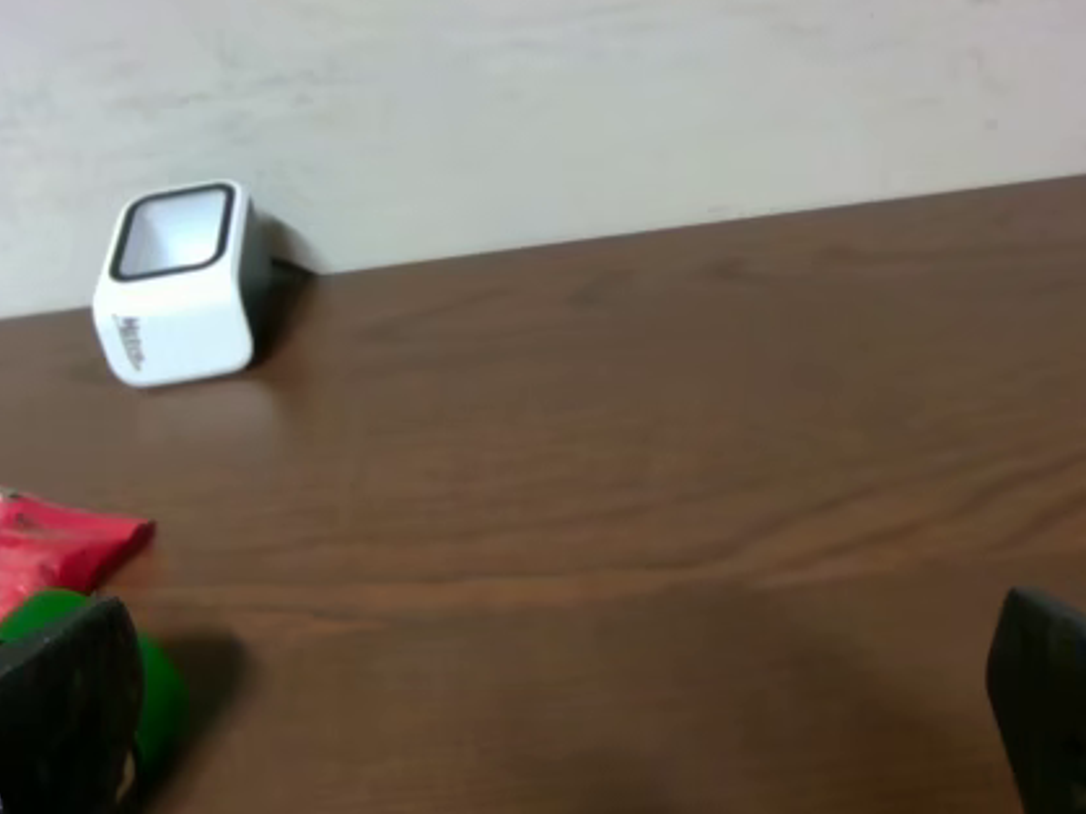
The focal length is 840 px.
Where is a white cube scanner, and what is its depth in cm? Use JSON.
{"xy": [185, 268], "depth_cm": 49.3}
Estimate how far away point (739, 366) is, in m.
0.440
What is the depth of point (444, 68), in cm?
54.8
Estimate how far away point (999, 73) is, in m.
0.553
